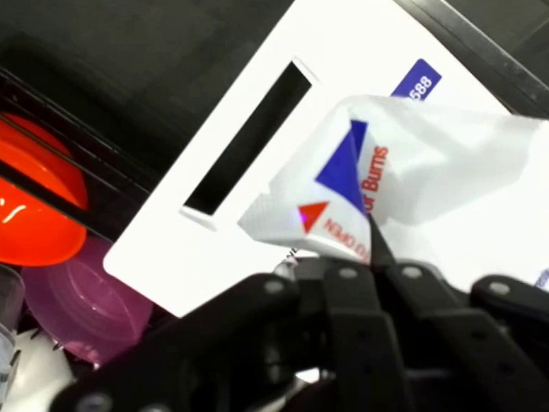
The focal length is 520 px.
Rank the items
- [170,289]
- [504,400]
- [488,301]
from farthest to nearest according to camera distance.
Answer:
[170,289] → [488,301] → [504,400]

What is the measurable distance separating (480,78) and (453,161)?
0.220 metres

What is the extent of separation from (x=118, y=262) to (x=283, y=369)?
0.721 ft

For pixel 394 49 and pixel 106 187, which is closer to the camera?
pixel 394 49

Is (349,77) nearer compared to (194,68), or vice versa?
(349,77)

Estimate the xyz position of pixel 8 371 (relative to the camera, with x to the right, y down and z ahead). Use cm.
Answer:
(-22.0, 13.7, 42.7)

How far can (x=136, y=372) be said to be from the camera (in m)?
0.091

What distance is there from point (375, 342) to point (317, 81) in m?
0.226

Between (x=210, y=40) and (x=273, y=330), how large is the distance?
0.276 m

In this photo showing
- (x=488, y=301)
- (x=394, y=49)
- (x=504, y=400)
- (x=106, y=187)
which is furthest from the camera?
(x=106, y=187)

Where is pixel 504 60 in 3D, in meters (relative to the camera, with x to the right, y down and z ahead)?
(0.147, -0.093, 0.335)

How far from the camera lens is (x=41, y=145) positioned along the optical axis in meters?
0.336

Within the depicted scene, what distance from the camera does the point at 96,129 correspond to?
36.9 centimetres

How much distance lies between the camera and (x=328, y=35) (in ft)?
0.952

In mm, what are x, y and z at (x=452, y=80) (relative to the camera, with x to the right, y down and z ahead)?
(103, -73, 303)

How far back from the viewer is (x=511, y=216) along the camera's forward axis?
0.516ft

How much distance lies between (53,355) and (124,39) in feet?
1.254

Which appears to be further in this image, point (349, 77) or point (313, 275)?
point (349, 77)

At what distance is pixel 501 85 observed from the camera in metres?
0.349

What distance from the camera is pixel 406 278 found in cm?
12.5

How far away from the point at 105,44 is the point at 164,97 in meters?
0.055

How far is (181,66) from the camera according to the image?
0.365 meters

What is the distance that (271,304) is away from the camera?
0.112 meters
